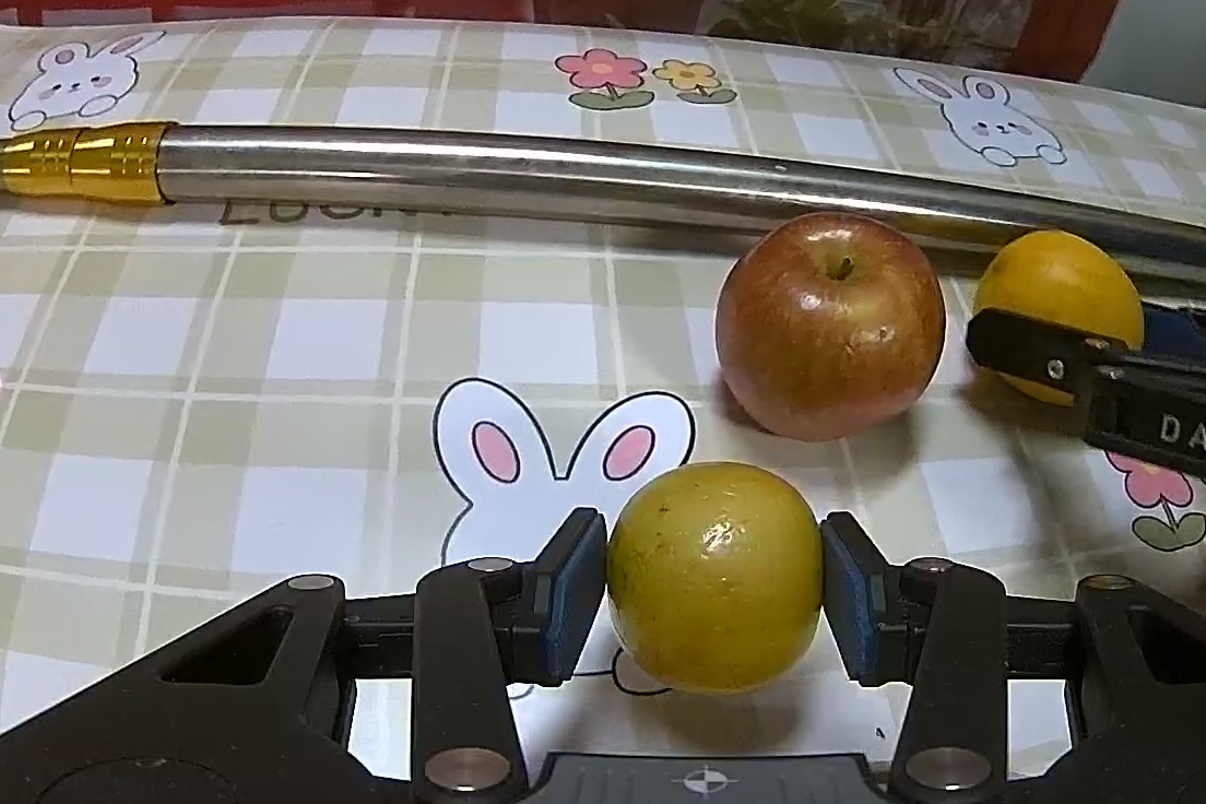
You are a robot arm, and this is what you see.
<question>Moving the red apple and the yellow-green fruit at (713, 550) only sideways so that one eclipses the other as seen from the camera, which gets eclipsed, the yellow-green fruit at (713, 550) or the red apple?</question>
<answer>the red apple</answer>
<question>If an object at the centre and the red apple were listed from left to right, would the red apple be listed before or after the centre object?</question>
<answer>after</answer>
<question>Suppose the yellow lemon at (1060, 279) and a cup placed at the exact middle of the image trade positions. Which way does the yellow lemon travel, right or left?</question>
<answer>left</answer>
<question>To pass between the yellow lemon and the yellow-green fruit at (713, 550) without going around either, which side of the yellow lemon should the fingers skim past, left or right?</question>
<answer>left</answer>
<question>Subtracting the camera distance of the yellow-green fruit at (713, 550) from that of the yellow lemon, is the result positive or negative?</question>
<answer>positive</answer>
